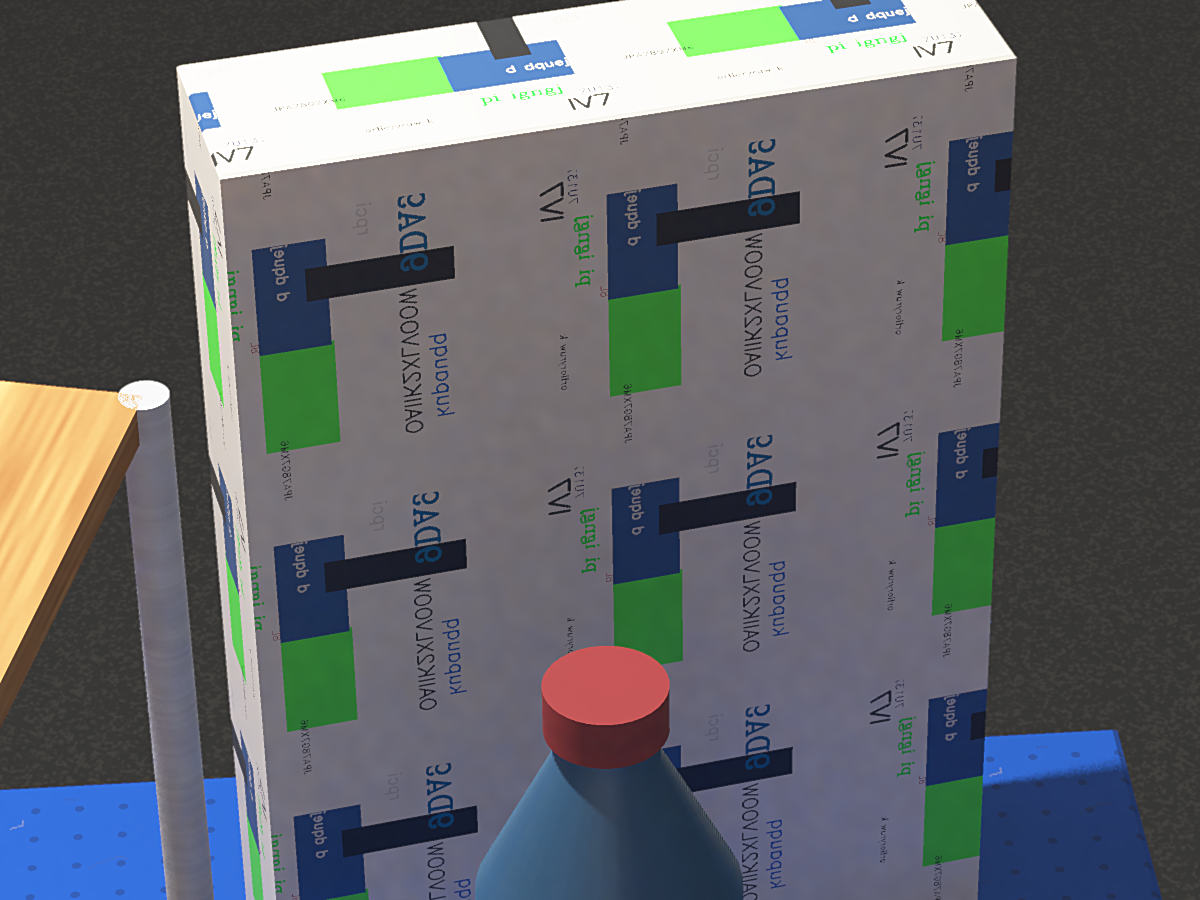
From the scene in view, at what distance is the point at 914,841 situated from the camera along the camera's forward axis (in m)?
1.210

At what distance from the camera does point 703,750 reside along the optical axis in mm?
1170

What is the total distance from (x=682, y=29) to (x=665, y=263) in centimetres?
6.0

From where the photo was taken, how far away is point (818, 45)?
1.074 meters

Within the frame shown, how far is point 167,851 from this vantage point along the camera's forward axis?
3.486ft

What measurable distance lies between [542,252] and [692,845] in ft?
0.517

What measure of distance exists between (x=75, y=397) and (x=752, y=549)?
8.74 inches

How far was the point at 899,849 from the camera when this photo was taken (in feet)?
3.970

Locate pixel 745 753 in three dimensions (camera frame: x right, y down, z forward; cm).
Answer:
(4.0, 8.4, 117.4)

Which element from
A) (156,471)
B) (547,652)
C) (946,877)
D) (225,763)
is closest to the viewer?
(156,471)

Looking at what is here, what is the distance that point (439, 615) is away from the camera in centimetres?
111.9

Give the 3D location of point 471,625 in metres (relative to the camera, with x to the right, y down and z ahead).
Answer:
(-0.034, 0.046, 1.124)

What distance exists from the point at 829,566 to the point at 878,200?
0.114m

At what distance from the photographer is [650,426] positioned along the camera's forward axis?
1103mm

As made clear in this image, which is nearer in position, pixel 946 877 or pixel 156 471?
pixel 156 471

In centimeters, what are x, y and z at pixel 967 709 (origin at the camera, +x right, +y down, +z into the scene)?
(10.3, 7.2, 118.7)

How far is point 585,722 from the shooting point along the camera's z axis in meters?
0.983

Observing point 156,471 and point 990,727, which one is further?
point 990,727

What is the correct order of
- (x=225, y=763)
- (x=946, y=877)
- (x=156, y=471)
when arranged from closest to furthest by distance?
(x=156, y=471) → (x=946, y=877) → (x=225, y=763)

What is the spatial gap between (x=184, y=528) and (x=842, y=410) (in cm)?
153.4

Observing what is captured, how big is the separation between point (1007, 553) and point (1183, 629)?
0.125 metres

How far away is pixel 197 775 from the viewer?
1050 mm
